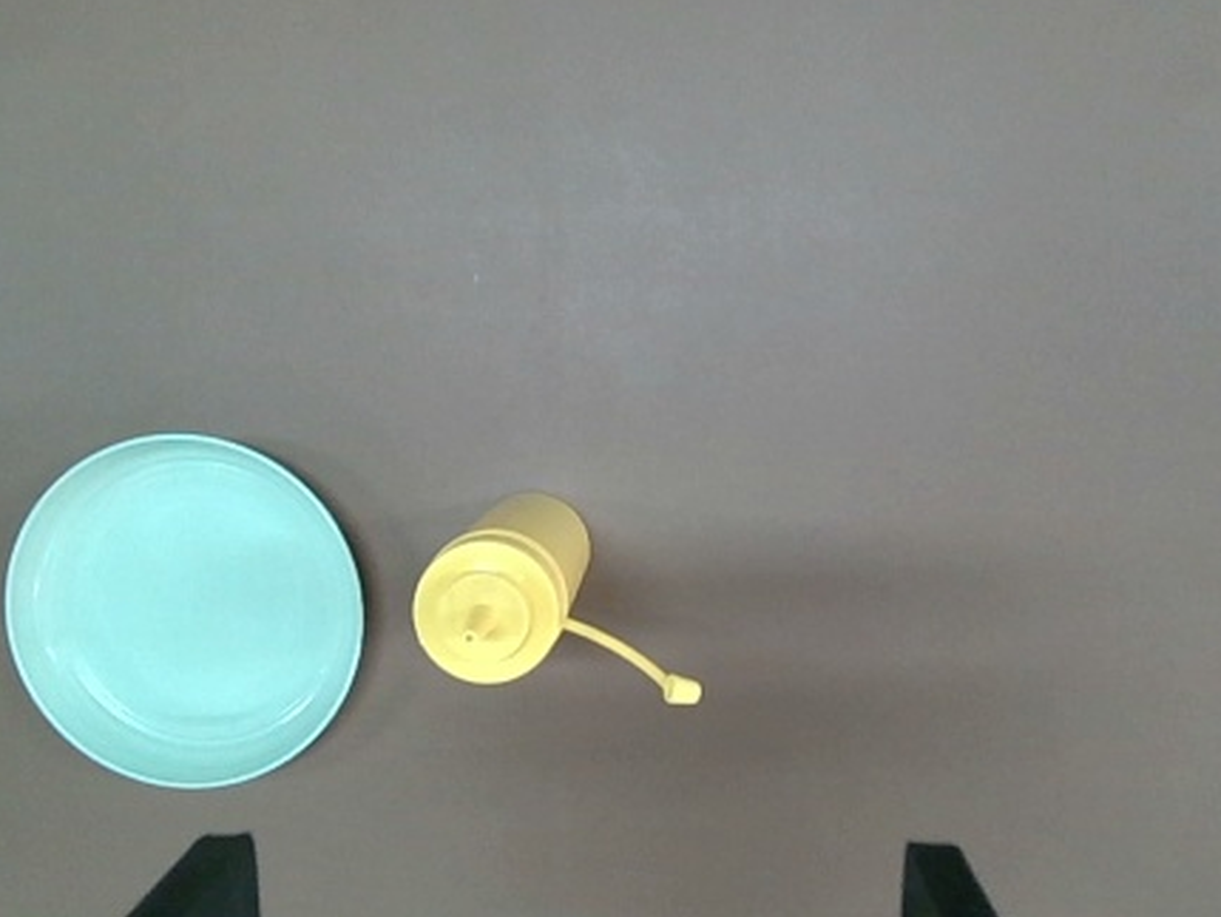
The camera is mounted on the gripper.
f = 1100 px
**Can I get the width of the plate seen at [185, 620]? No need to be exact. Spell it out.**
Twenty centimetres.

**The yellow squeeze bottle — depth? No need to be exact. Spell it out.**
Forty-five centimetres.

